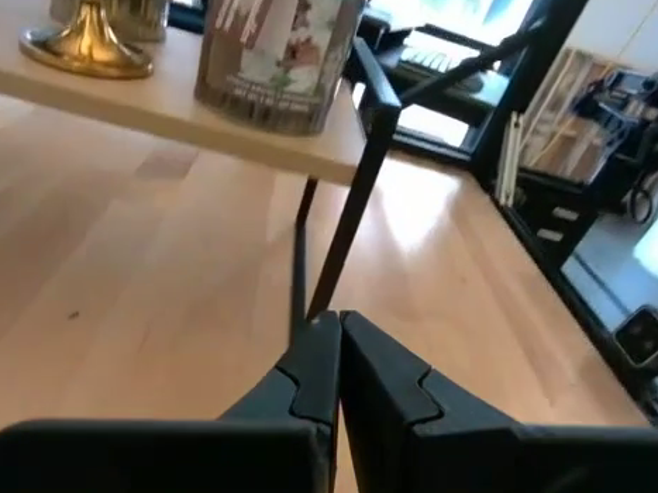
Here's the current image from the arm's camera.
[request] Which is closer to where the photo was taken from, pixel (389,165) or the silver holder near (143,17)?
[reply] The silver holder near (143,17).
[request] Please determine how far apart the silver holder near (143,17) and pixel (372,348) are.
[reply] About 28.9 cm.
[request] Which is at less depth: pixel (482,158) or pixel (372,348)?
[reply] Pixel (372,348).
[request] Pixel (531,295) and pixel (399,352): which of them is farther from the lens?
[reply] Pixel (531,295).
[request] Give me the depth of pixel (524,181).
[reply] About 80.6 cm.
